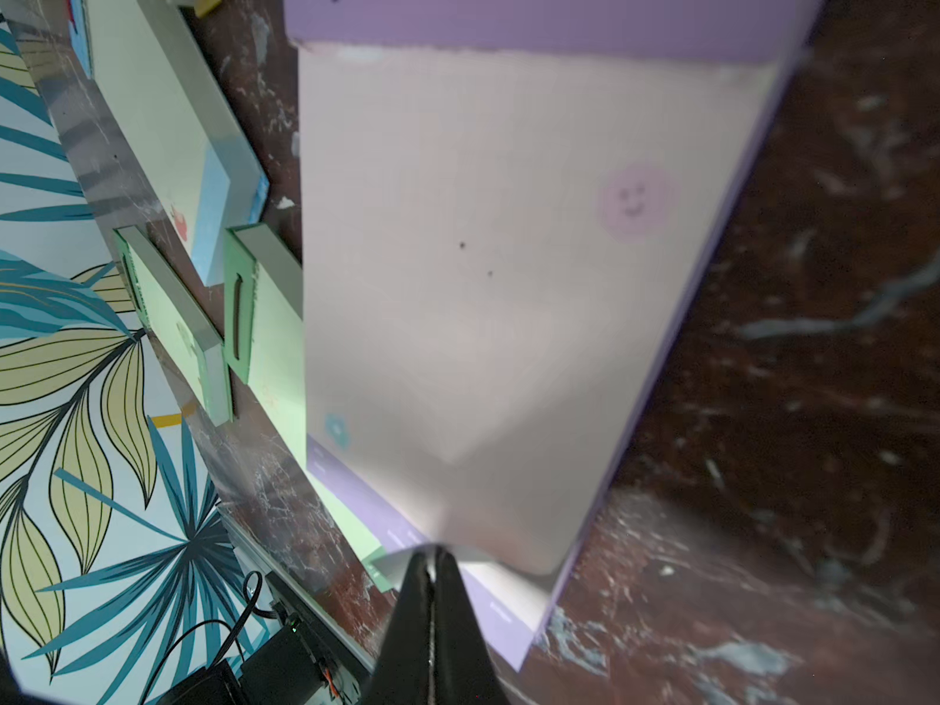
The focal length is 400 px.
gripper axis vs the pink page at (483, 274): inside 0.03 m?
No.
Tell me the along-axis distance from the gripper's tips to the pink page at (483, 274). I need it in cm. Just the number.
1.0
